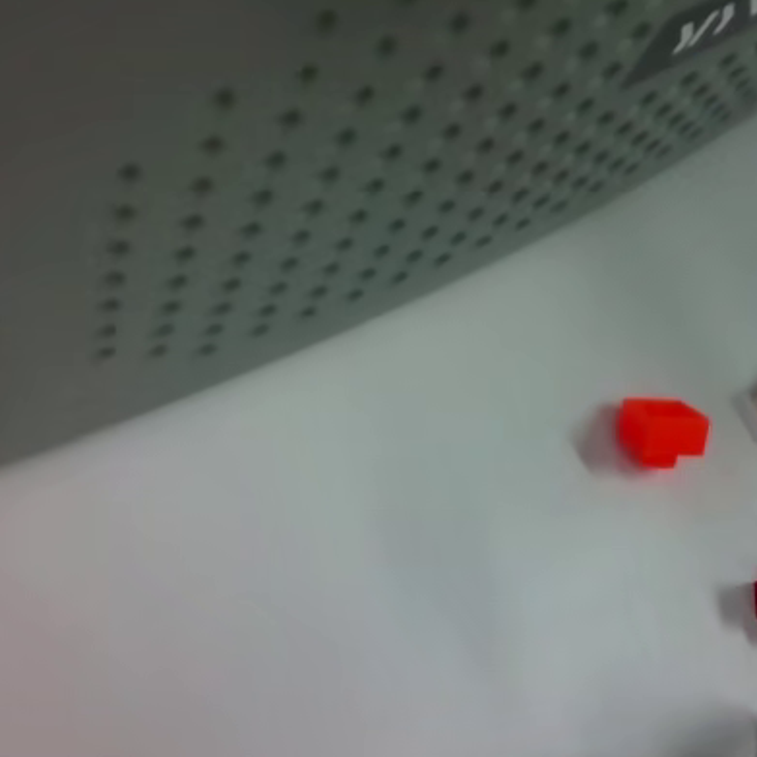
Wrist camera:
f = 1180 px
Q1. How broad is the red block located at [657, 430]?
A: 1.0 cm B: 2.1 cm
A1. B: 2.1 cm

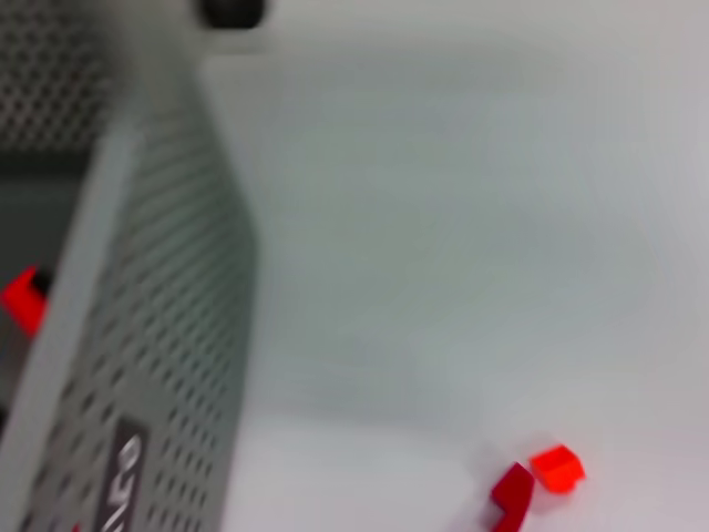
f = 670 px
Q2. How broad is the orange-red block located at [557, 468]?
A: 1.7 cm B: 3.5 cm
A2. A: 1.7 cm

